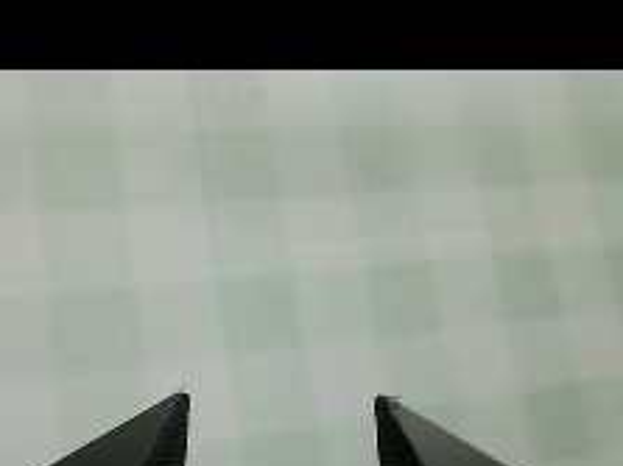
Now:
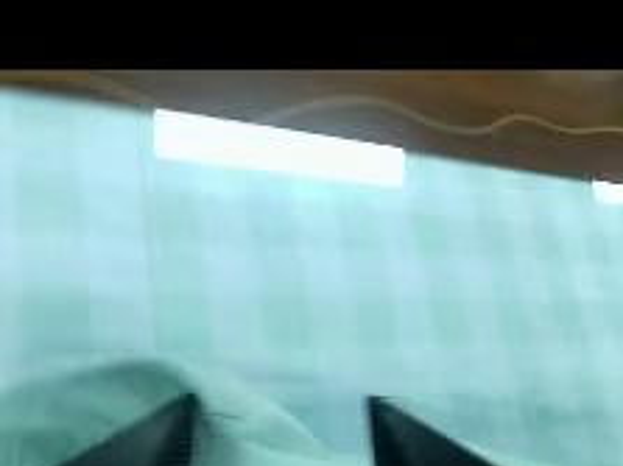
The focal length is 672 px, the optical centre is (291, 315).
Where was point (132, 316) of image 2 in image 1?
[163, 141]
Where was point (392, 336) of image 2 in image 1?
[516, 160]
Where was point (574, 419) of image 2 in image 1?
out of view
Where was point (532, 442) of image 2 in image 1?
out of view
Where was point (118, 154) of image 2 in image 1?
out of view
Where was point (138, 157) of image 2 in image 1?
out of view
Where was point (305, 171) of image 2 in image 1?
out of view
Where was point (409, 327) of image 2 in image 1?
[541, 149]
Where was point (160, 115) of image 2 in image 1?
out of view
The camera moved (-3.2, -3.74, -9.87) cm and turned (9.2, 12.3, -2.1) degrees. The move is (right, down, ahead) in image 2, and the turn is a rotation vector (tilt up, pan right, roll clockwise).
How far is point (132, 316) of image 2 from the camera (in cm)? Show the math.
In image 1: (163, 141)
Lens distortion: small
With the camera's turn undone = (163, 141) rotated by (-9.2, -12.3, 2.1) degrees = (16, 238)
Parallax in x = 16 - 132 = -116 px
Pixels from centre = 16 - 291 = -275 px
Depth = (focal length × move right - pixels from centre × move ahead) / parallax = (672 × (-3.2) - (-275) × (-9.87)) / (-116) = (-2150.4 - 2714.25) / (-116) = -4864.65 / (-116) = 41.9 cm
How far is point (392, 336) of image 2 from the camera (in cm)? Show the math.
In image 1: (516, 160)
Lens distortion: small
With the camera's turn undone = (516, 160) rotated by (-9.2, -12.3, 2.1) degrees = (364, 281)
Parallax in y = 281 - 336 = -55 px
Pixels from centre = 281 - 315 = -34 px
Depth = (focal length × move down - pixels from centre × move ahead) / parallax = (672 × (-3.74) - (-34) × (-9.87)) / (-55) = (-2513.28 - 335.58) / (-55) = -2848.86 / (-55) = 51.8 cm
